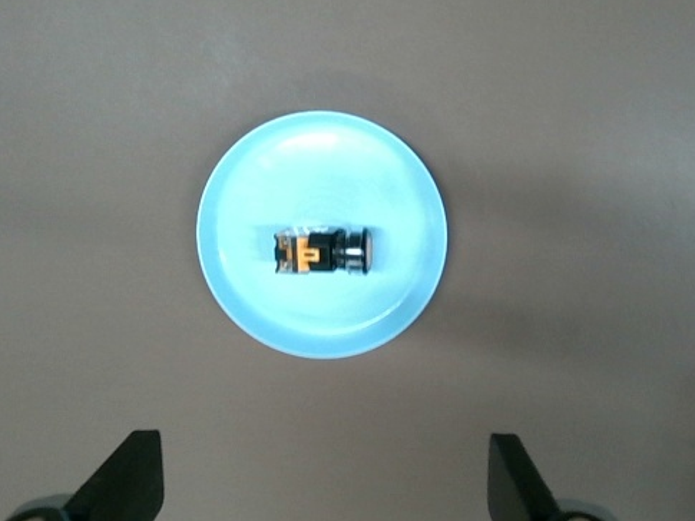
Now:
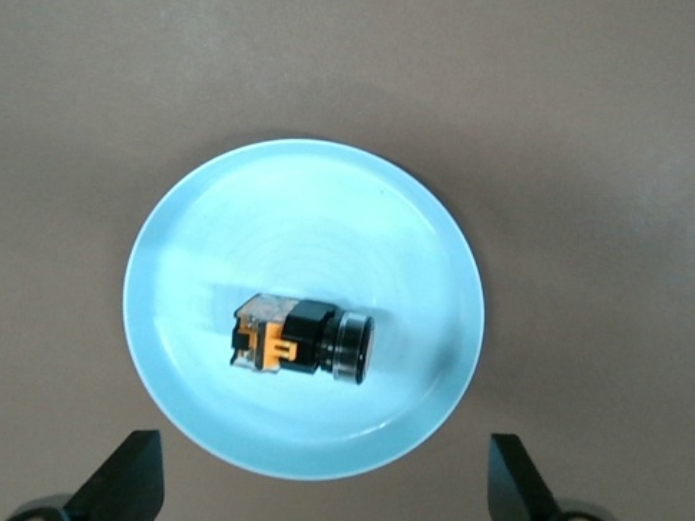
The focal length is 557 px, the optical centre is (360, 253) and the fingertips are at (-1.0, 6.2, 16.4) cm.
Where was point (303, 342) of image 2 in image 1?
[323, 248]
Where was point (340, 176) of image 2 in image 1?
[335, 135]
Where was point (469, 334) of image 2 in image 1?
[437, 234]
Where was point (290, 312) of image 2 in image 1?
[312, 231]
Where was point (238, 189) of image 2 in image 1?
[267, 154]
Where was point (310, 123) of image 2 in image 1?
[310, 103]
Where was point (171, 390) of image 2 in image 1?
[235, 304]
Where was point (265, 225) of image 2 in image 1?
[289, 178]
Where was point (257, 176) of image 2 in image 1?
[278, 143]
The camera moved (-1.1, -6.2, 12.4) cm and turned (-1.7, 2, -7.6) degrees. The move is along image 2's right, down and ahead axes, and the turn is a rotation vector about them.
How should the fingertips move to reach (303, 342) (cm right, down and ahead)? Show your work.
Match in image 1: (323, 248)
Lens distortion: small
With the camera's turn undone = (323, 248) rotated by (1.7, -2, 7.6) degrees = (306, 225)
Disparity in y = 225 − 342 = -117 px
Pixels from centre = 225 − 253 = -28 px
Depth = (focal length × move down − pixels from centre × move ahead) / disparity = (557 × (-6.2) − (-28) × 12.4) / (-117) = (-3453.4 − (-347.2)) / (-117) = -3106.2 / (-117) = 26.5 cm
Right of the camera = (x − centre x) × depth / focal length = (303 − 360) × 26.5 / 557 = -2.7 cm
Down from the camera = (y − centre y) × depth / focal length = (342 − 253) × 26.5 / 557 = 4.2 cm
Offset = (right, down, depth) − fingertips = (-2.7, 4.2, 26.5) − (-1.0, 6.2, 16.4) = (-1.7, -2.0, 10.1) cm
If I closed now, would that point be between the fingertips? no
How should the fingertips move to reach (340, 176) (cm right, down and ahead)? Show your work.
Match in image 1: (335, 135)
Lens distortion: small
With the camera's turn undone = (335, 135) rotated by (1.7, -2, 7.6) degrees = (332, 114)
Disparity in y = 114 − 176 = -62 px
Pixels from centre = 114 − 253 = -139 px
Depth = (focal length × move down − pixels from centre × move ahead) / disparity = (557 × (-6.2) − (-139) × 12.4) / (-62) = (-3453.4 − (-1723.6)) / (-62) = -1729.8 / (-62) = 27.9 cm
Right of the camera = (x − centre x) × depth / focal length = (340 − 360) × 27.9 / 557 = -1.0 cm
Down from the camera = (y − centre y) × depth / focal length = (176 − 253) × 27.9 / 557 = -3.9 cm
Offset = (right, down, depth) − fingertips = (-1.0, -3.9, 27.9) − (-1.0, 6.2, 16.4) = (0.0, -10.1, 11.5) cm
If I closed now, would that point be between the fingertips? no
